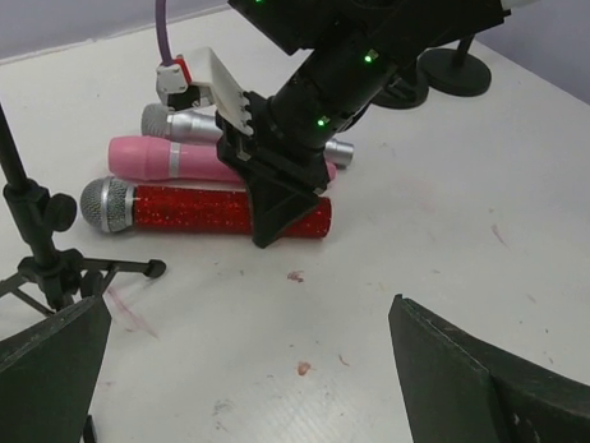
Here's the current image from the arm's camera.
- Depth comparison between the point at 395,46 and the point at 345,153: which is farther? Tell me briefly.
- The point at 345,153 is the farther one.
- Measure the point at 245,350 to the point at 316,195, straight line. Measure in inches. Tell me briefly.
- Estimated: 5.7 in.
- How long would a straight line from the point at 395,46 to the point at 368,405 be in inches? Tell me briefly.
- Close to 10.4 in.
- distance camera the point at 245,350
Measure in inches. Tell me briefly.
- Its depth is about 16.0 in.
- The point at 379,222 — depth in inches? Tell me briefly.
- The point at 379,222 sits about 20.8 in away.
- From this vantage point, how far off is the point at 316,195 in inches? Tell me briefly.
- About 17.4 in from the camera.
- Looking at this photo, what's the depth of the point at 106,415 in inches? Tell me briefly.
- 13.9 in from the camera.
